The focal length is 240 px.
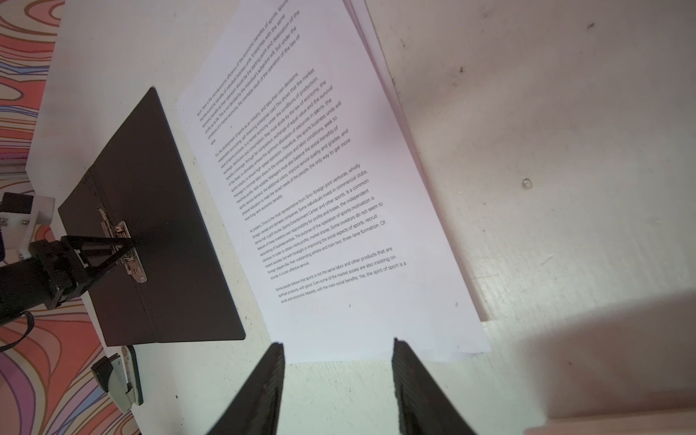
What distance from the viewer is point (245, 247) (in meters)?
0.267

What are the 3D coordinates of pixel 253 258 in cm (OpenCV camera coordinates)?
(-8.7, 4.2, 26.5)

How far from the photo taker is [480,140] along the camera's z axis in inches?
5.77

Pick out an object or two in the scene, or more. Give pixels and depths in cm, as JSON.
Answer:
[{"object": "files", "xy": [320, 189], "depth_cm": 20.7}]

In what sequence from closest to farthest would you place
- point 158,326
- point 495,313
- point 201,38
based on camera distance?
point 495,313
point 201,38
point 158,326

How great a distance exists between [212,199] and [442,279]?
25.0 centimetres

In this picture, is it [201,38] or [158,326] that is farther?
[158,326]

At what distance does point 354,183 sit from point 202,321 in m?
0.301

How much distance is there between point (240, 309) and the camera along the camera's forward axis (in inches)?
11.80

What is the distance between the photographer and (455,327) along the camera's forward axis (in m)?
0.171

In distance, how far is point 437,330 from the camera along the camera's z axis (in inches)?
6.98

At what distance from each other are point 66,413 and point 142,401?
0.207m

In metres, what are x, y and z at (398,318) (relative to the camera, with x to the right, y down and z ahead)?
(0.051, 0.076, 0.194)

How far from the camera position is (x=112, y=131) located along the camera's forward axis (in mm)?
359

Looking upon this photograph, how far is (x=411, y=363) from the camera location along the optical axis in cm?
7.9

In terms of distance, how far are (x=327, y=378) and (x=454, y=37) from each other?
28.7 centimetres

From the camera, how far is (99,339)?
65.6 cm

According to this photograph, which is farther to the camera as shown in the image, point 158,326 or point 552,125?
point 158,326
